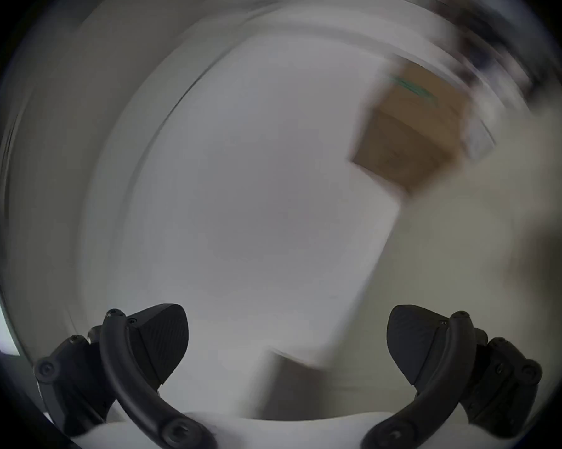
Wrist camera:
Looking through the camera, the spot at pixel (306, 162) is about 1.24 metres away.
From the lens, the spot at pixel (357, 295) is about 1.03 metres away.
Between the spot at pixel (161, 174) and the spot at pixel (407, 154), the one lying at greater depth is the spot at pixel (161, 174).
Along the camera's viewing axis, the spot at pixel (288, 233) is 1.24 metres out.
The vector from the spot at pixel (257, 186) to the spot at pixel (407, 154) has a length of 1.01 metres.
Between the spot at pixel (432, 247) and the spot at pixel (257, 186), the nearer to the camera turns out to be the spot at pixel (432, 247).
